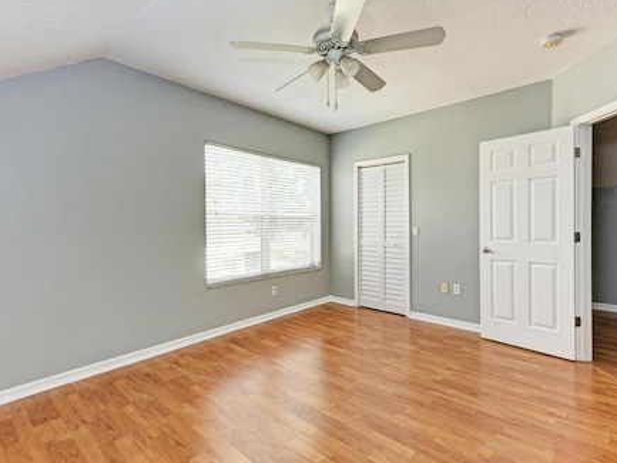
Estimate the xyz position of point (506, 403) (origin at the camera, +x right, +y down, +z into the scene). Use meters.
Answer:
(1.33, 1.15, 2.22)

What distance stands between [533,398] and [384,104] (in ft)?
10.1

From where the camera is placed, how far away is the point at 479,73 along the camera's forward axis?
2.94 meters

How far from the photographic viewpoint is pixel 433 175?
13.0ft

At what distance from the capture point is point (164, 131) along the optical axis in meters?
3.21

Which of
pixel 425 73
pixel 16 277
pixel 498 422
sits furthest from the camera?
pixel 425 73

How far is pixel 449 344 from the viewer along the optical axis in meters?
3.32

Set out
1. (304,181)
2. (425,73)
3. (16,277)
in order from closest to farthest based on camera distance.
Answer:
(16,277)
(425,73)
(304,181)

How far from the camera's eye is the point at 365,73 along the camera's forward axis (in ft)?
7.28

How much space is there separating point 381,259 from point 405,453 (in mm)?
2915

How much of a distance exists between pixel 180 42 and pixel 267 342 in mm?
2801

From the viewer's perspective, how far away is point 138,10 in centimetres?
206

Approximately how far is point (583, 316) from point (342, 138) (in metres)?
3.50

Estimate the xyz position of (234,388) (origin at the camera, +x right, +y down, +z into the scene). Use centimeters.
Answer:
(-55, 117, 254)

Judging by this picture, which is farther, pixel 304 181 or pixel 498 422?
pixel 304 181

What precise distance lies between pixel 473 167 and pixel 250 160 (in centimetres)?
258

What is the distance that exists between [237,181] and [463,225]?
105 inches

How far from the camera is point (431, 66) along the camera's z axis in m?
2.79

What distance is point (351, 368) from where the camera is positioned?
283 centimetres

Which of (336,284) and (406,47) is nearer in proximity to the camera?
(406,47)

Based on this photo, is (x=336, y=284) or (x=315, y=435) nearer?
(x=315, y=435)

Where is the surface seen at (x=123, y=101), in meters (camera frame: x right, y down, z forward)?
(-1.62, -1.15, 2.93)

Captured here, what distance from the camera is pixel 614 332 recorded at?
138 inches
